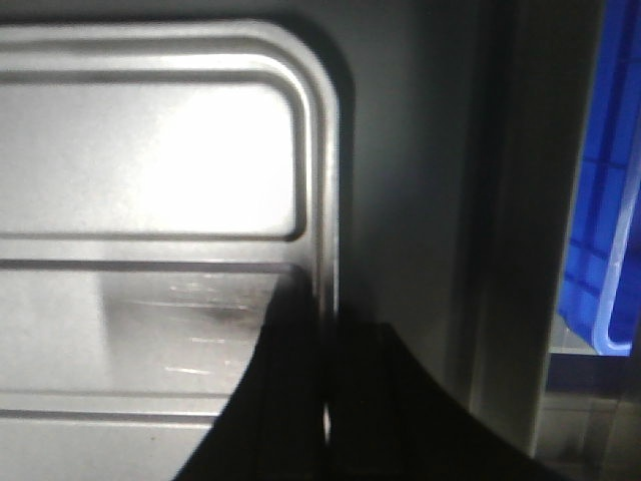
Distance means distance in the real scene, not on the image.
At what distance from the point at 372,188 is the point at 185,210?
0.047 metres

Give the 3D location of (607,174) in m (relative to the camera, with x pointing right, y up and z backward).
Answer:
(0.259, 0.045, -0.450)

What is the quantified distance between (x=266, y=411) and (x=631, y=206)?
17.59 inches

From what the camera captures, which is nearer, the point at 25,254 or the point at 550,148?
the point at 550,148

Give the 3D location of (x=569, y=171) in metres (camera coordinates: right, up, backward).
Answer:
(0.050, 0.010, -0.099)

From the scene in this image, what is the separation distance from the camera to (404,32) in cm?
11.4

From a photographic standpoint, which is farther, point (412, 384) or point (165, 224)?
point (165, 224)

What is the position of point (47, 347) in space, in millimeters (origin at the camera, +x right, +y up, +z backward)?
(-80, -36, -146)

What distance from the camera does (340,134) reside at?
0.106 metres

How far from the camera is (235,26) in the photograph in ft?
0.369

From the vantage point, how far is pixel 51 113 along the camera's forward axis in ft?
0.399

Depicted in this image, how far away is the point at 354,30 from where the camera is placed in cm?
11.3

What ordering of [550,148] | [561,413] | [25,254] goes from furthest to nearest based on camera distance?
1. [561,413]
2. [25,254]
3. [550,148]

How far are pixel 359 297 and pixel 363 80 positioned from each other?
0.056 m

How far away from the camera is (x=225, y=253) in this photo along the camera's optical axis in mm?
127

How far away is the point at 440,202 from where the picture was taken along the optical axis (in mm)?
122

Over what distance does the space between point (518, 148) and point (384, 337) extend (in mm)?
50

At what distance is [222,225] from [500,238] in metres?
0.066

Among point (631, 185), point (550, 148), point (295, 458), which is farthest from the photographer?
point (631, 185)

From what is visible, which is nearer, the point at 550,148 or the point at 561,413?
the point at 550,148

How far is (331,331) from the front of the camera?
114mm

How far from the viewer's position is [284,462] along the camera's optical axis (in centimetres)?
7.1

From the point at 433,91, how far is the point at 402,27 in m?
0.016
